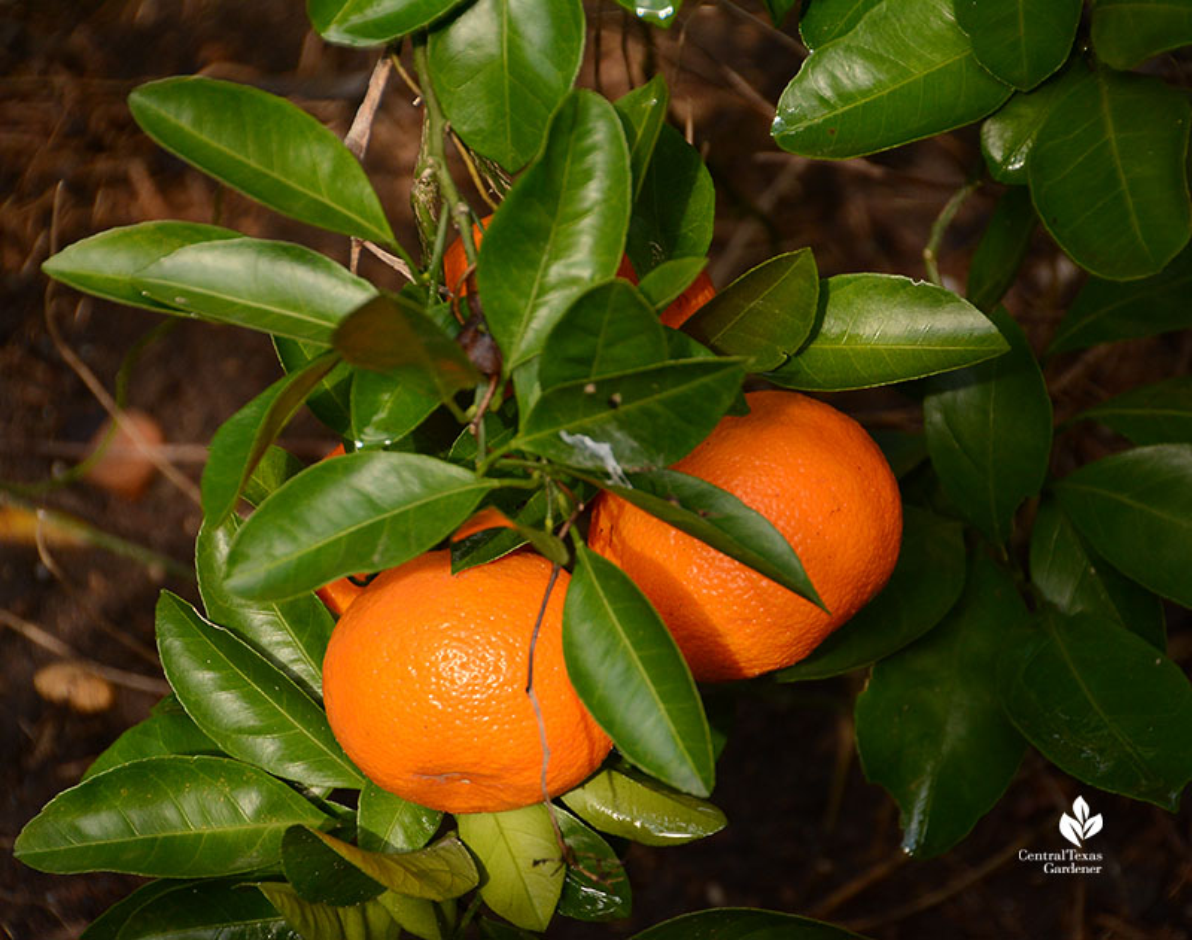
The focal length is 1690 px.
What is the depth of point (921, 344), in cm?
36.9
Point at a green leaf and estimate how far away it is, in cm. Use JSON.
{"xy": [166, 821], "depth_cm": 39.0}
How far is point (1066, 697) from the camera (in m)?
0.43
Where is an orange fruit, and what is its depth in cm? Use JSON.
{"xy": [797, 502], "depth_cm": 35.2}
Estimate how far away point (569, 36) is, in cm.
35.7
